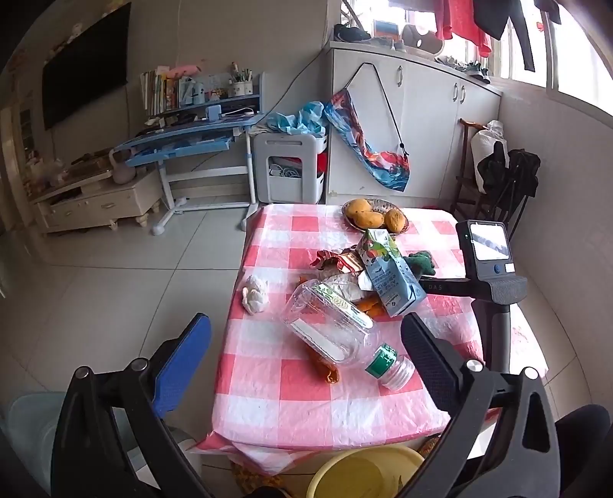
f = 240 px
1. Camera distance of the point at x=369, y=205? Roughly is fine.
approximately 51 cm
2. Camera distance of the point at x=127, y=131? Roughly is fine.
approximately 119 cm
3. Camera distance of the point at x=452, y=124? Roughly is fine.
approximately 109 cm
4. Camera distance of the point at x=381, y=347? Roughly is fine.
approximately 22 cm
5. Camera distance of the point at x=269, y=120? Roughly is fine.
approximately 115 cm
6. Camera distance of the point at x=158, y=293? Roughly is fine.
approximately 87 cm
